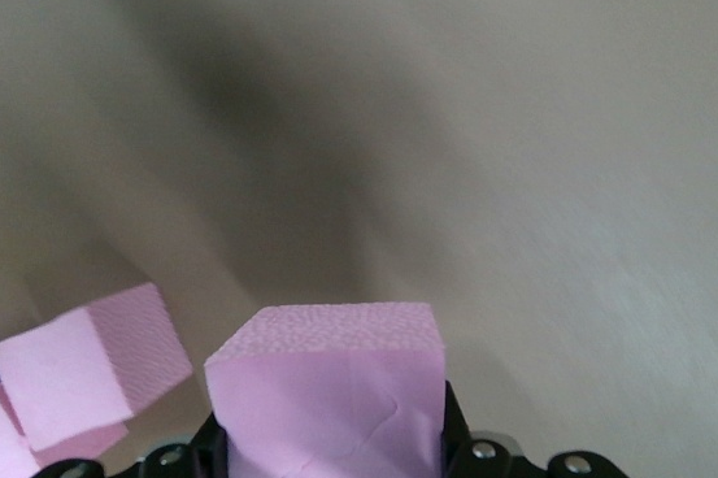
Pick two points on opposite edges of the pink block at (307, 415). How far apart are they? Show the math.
Real size: about 5.7 cm
Endpoints: (216, 415), (443, 415)
Size in pixels = 443 - 216 = 227 px
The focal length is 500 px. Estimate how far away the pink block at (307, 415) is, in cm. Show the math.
Depth = focal length * real size / size in pixels = 500 * 5.7 / 227 = 12.6 cm
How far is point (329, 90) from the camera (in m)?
0.272
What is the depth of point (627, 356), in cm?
25.7
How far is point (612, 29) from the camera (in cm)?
24.6
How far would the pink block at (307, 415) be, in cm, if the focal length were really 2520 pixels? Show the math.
Depth = focal length * real size / size in pixels = 2520 * 5.7 / 227 = 63.3 cm
